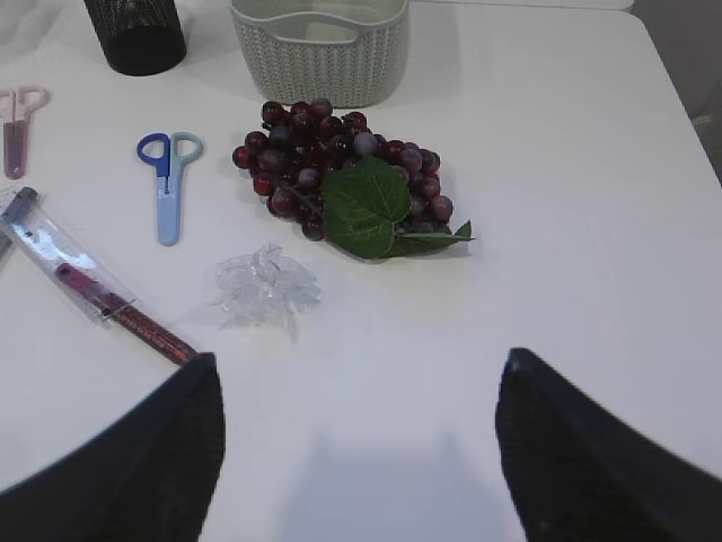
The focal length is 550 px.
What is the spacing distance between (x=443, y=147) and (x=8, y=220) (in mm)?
351

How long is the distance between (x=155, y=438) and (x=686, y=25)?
144.1cm

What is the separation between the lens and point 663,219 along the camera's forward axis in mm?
441

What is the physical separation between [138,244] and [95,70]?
0.780 feet

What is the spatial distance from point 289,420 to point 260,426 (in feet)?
0.058

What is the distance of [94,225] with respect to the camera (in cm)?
42.8

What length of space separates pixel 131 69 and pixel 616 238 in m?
0.466

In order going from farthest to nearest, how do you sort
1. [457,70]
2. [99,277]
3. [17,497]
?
[457,70] → [99,277] → [17,497]

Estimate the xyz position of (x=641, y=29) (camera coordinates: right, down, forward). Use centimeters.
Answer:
(30.3, -23.9, 60.9)

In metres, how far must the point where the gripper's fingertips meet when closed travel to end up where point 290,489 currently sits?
0.224

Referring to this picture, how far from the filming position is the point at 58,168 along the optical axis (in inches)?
18.35

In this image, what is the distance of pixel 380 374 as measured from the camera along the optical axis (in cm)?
35.6

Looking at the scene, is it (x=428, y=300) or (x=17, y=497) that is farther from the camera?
(x=428, y=300)

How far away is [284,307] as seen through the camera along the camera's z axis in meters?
0.386

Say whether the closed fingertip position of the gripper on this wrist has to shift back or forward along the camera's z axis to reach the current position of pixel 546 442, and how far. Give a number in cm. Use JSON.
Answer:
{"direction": "back", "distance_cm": 2.7}

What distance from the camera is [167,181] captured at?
1.481 feet

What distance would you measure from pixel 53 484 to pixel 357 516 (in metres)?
0.263

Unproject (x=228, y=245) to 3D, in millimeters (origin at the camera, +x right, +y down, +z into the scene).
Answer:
(-102, -3, 420)

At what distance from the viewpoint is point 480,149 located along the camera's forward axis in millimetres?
489

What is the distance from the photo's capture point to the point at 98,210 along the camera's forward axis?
1.438 ft

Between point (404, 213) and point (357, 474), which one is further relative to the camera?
point (404, 213)

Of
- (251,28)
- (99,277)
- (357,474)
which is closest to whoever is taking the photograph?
(357,474)

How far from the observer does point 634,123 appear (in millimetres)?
513

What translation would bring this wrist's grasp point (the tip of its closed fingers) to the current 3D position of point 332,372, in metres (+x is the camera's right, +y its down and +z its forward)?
(-0.019, 0.053, 0.235)

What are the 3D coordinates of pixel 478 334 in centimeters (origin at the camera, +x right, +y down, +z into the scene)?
(7.8, 5.8, 37.5)

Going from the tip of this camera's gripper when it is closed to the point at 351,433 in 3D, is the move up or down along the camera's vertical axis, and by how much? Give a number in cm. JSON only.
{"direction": "down", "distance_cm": 8.5}

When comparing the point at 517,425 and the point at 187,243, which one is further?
the point at 187,243
